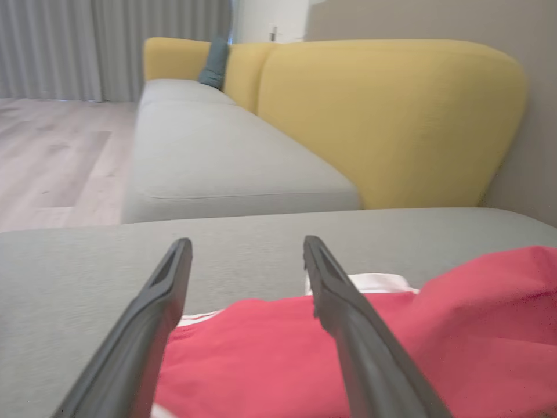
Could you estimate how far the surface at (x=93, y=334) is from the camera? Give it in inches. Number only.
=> 8.4
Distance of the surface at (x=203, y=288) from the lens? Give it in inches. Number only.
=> 11.0
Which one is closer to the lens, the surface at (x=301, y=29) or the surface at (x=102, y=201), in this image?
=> surface at (x=102, y=201)
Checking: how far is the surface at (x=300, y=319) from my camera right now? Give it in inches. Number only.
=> 8.9
